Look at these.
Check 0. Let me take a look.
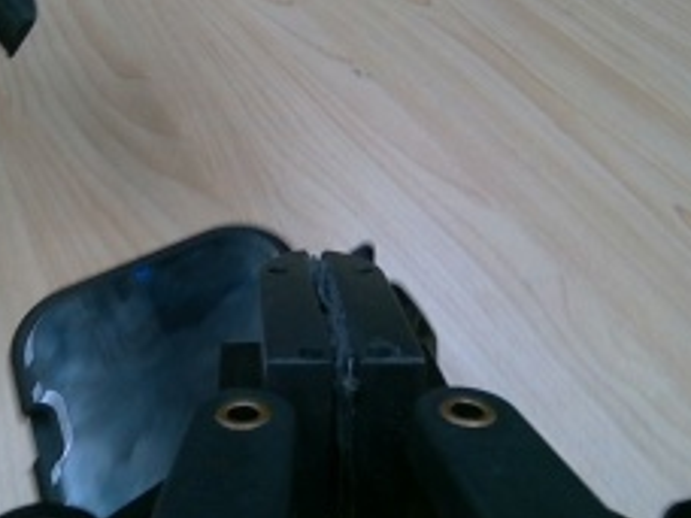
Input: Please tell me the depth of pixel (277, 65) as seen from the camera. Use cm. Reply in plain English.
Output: Pixel (277, 65) is at a depth of 34.6 cm.
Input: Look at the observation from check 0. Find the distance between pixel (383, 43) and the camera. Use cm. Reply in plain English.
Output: The camera depth at pixel (383, 43) is 35.4 cm.
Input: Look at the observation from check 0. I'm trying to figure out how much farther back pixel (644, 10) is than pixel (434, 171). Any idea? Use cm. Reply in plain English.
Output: Depth-wise, pixel (644, 10) exceeds pixel (434, 171) by 6.5 cm.
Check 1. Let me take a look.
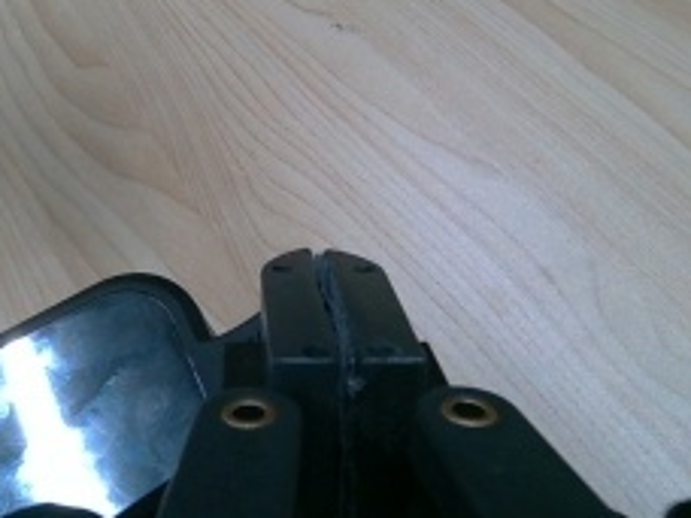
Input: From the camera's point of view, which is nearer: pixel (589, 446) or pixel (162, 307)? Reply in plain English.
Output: Between pixel (589, 446) and pixel (162, 307), the one closer to the camera is pixel (162, 307).
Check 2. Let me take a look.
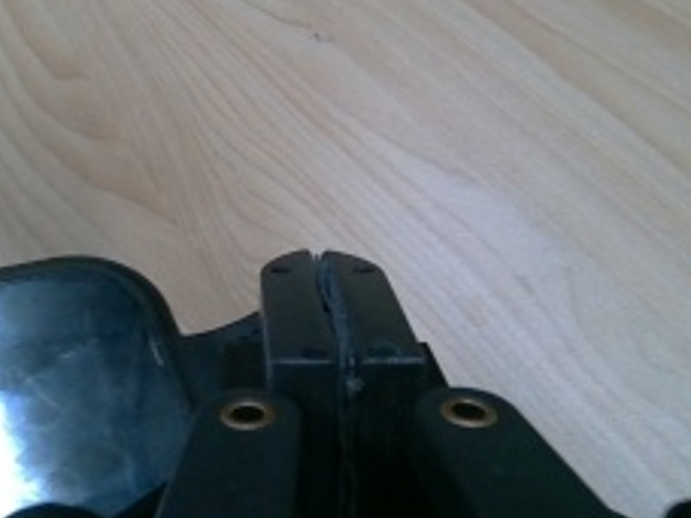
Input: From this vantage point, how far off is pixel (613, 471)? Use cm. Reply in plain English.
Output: The distance from the camera to pixel (613, 471) is 18.1 cm.
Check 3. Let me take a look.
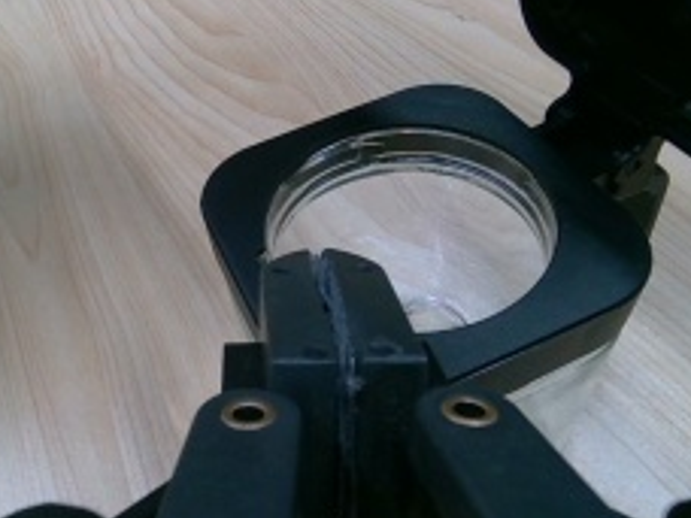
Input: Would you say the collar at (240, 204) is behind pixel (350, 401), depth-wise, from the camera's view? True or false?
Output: True
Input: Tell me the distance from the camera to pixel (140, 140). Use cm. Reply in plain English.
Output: From the viewpoint of this photo, pixel (140, 140) is 28.7 cm away.
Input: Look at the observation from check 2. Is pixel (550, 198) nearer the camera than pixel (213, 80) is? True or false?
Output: True
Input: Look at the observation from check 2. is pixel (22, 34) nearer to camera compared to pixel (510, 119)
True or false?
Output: False
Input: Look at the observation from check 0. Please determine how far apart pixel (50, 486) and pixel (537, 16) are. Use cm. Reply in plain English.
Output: Straight-line distance, pixel (50, 486) to pixel (537, 16): 33.7 cm.
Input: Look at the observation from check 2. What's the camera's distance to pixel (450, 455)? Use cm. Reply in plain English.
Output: Seen from the camera, pixel (450, 455) lies at a depth of 6.4 cm.
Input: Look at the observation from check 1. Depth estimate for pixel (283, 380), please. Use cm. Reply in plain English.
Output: The z-distance from the camera to pixel (283, 380) is 7.8 cm.
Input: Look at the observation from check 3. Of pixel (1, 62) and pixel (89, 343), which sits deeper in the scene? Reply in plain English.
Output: Depth comparison of pixel (1, 62) and pixel (89, 343): the farther is pixel (1, 62).
